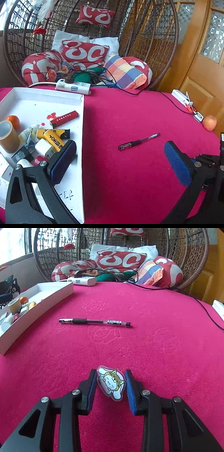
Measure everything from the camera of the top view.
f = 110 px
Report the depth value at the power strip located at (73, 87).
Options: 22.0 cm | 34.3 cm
34.3 cm
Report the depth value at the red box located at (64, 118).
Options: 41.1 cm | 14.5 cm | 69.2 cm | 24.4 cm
24.4 cm
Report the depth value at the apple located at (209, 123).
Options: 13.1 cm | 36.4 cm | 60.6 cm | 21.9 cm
36.4 cm
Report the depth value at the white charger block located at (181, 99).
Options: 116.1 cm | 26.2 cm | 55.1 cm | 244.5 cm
55.1 cm
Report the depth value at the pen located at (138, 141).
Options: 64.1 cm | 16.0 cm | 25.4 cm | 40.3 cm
25.4 cm
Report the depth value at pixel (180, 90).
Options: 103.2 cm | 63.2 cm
63.2 cm
